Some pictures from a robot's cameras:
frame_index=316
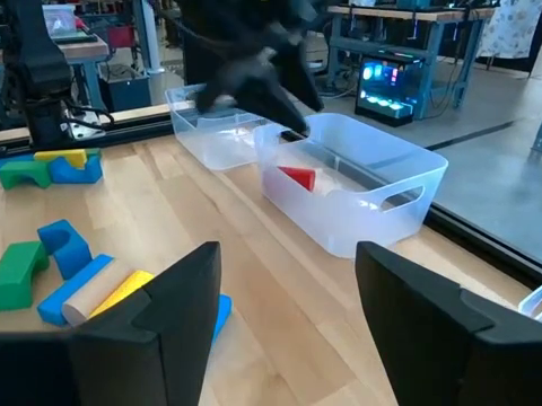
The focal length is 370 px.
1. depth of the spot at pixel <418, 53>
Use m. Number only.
3.167
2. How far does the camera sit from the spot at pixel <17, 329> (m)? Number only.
0.291
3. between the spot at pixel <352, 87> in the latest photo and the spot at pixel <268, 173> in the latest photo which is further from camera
spot at pixel <352, 87> in the latest photo
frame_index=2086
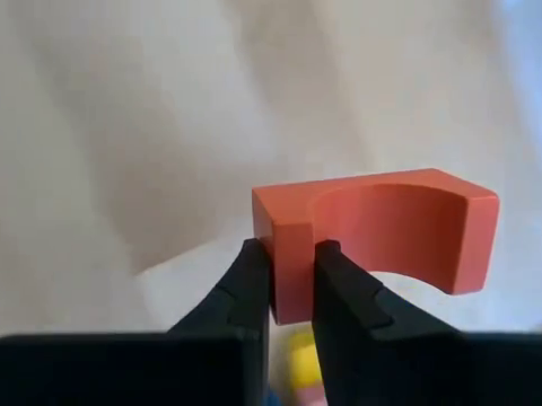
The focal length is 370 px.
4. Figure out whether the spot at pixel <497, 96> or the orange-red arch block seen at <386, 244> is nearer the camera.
orange-red arch block seen at <386, 244>
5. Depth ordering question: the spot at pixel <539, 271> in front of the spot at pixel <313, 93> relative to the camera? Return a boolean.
False
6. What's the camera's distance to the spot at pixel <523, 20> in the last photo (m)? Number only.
0.219
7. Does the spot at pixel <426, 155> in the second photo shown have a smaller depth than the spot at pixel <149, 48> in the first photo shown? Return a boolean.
True
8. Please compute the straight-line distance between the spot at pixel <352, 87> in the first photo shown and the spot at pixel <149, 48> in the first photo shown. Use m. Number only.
2.396
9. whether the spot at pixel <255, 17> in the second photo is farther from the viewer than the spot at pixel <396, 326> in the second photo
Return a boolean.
True
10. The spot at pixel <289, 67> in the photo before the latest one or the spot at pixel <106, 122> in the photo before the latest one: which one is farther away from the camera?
spot at pixel <106, 122> in the photo before the latest one
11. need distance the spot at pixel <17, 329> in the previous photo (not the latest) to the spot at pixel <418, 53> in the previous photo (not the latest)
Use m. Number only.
3.508
